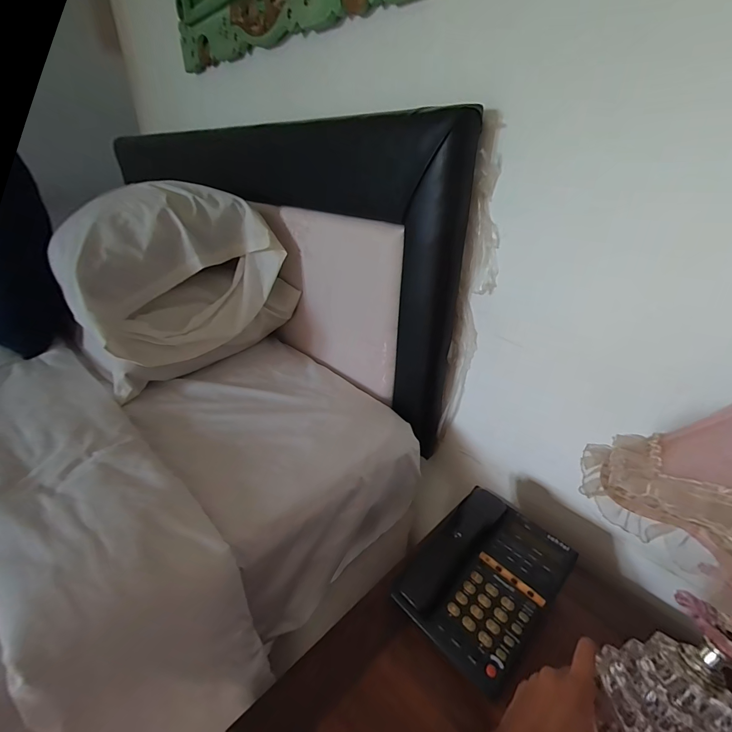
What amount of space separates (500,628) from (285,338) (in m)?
0.730

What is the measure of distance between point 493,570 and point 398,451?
0.733 ft

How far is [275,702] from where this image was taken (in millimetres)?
411

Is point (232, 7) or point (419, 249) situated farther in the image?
point (232, 7)

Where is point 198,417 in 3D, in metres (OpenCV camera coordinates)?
(-0.287, 0.089, 0.616)

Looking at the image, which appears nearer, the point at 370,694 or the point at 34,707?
the point at 34,707

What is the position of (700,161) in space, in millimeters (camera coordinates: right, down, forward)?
(415, -254, 447)

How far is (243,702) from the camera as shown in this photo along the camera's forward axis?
0.444m

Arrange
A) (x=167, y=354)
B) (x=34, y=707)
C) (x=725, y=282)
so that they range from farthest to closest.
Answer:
1. (x=167, y=354)
2. (x=725, y=282)
3. (x=34, y=707)

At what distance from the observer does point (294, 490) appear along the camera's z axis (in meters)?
0.515

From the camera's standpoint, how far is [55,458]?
1.614 ft

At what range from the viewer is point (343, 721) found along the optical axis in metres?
0.401

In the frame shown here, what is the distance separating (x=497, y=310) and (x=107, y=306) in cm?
68.5

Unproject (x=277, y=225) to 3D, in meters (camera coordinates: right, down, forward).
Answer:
(-0.194, -0.307, 0.790)

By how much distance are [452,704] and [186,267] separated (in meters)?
0.846

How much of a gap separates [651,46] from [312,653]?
852 millimetres

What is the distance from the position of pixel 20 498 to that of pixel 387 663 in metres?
0.502

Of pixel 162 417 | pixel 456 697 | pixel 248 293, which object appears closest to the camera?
pixel 456 697

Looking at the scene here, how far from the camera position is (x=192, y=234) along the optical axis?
744 mm

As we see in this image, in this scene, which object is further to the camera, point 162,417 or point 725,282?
point 162,417

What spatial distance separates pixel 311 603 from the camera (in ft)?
1.889

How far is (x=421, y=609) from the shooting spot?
18.51 inches

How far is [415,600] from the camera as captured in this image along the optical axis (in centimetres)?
47.8
